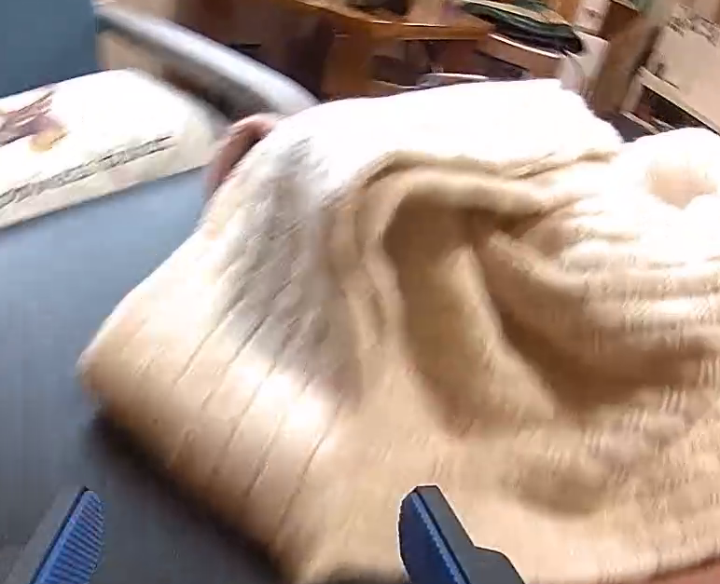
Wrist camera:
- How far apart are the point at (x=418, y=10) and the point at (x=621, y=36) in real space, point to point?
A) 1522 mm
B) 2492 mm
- A
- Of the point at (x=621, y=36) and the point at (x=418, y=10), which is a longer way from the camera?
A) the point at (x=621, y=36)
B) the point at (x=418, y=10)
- A
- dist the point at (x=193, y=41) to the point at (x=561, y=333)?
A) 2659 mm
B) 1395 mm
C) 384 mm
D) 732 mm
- D
